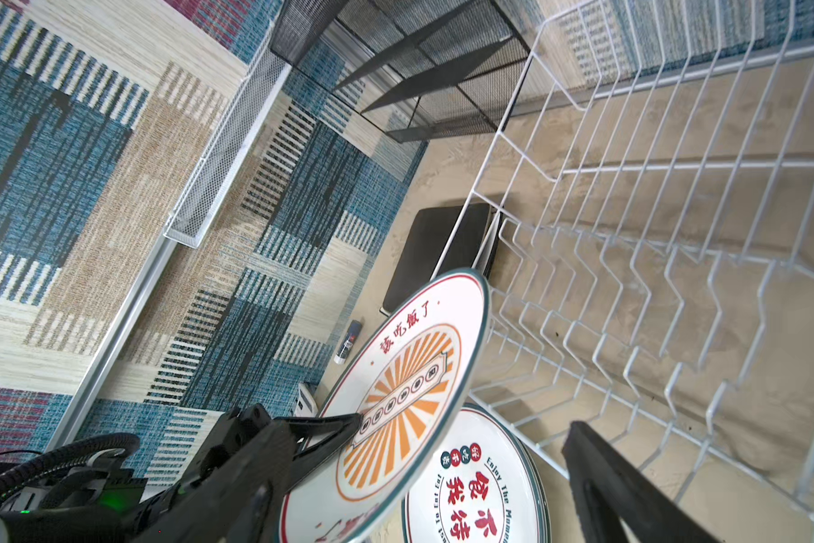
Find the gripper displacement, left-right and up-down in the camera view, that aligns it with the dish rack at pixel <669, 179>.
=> right 10.6 inches, then up 0.7 inches
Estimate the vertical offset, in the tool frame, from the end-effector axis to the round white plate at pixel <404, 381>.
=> down 3.3 inches
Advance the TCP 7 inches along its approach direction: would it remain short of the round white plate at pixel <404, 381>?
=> no
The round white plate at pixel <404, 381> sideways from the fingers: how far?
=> left 0.6 inches
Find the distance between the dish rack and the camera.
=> 13.2 inches
